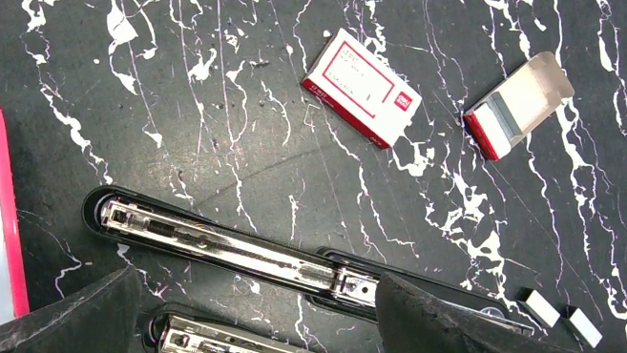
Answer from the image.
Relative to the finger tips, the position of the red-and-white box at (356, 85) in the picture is higher.
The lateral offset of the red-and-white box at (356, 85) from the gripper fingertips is 6.0 centimeters right.
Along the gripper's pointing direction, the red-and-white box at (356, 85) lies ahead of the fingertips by 14.4 centimeters.
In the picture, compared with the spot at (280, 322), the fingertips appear higher.
